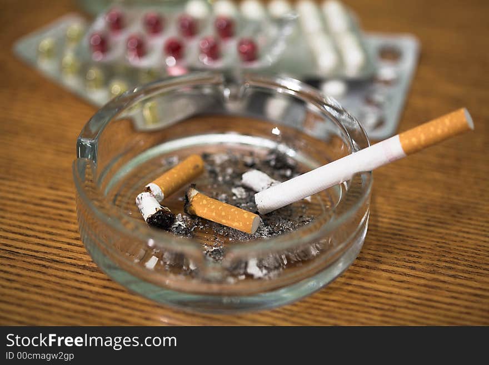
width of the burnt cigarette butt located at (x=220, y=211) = 0.7 centimetres.
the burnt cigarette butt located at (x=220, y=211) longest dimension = 2.5 centimetres.
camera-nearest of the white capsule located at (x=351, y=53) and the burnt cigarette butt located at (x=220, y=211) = The burnt cigarette butt.
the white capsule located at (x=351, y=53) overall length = 1.8 centimetres.
